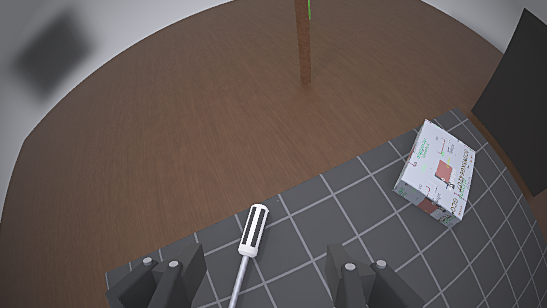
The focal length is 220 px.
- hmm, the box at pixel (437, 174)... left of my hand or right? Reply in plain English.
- It's right for the box.
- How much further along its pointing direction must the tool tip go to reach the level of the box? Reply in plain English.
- 11.2 cm forward.
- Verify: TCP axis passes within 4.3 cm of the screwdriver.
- Nope.
